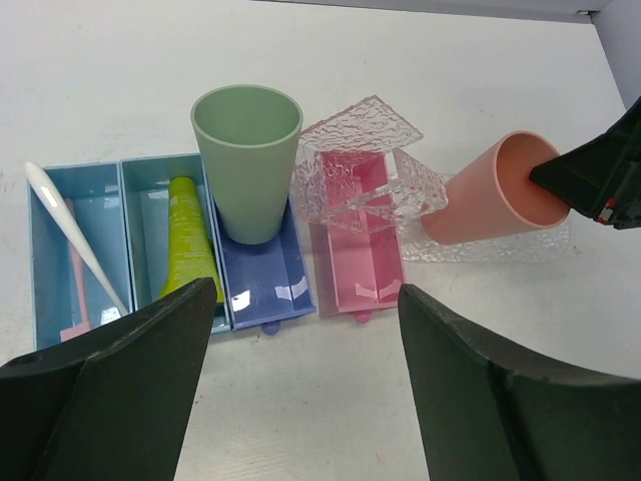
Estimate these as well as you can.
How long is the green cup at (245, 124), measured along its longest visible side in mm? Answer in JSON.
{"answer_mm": 136}
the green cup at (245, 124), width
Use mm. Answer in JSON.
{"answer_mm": 76}
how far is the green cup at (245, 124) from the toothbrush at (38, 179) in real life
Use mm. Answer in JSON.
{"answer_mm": 180}
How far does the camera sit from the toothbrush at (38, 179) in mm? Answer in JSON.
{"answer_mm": 327}
